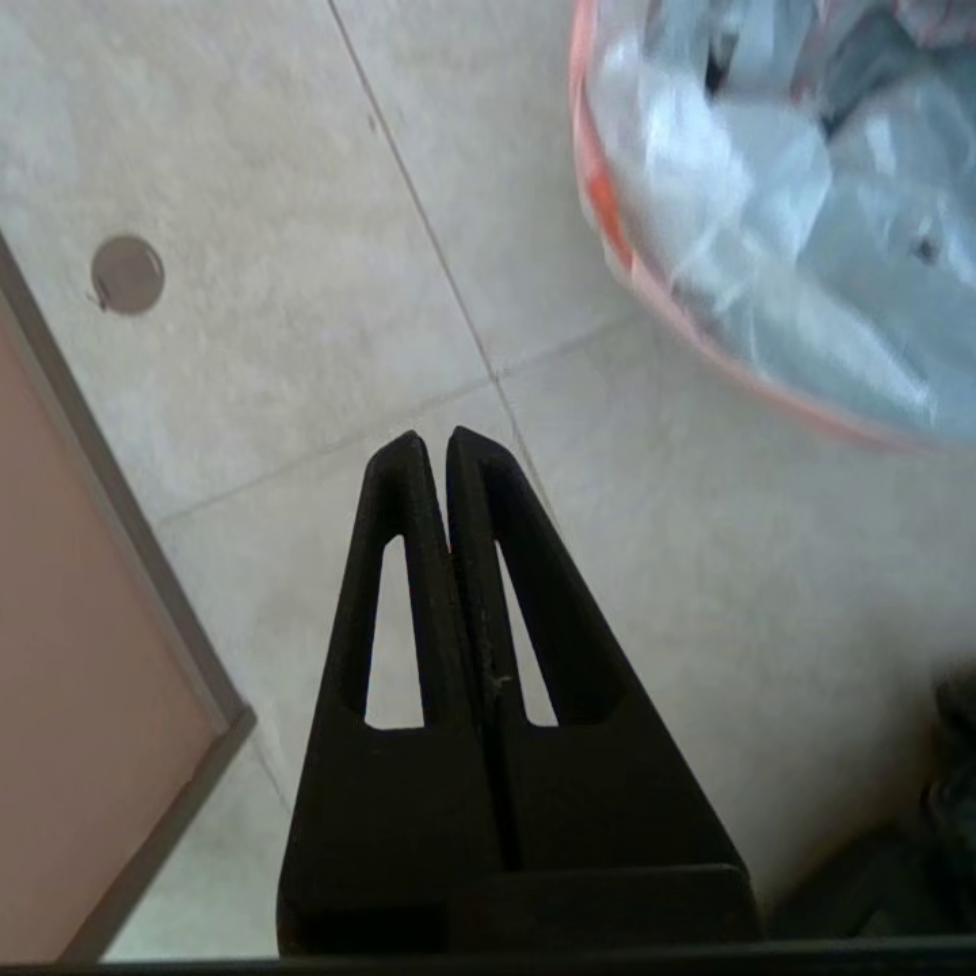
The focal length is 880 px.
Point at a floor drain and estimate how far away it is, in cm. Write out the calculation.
Pixel: (128, 274)
Opposite edges: (127, 233), (127, 315)
Span in the image = 315 - 233 = 82 px
Real span: about 6.1 cm
Distance = focal length * real span / span in the image = 880 * 6.1 / 82 = 65.5 cm
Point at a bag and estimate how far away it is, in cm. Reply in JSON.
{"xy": [856, 204], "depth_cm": 33.7}
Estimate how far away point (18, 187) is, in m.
0.679
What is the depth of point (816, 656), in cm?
64.1
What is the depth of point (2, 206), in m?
0.685
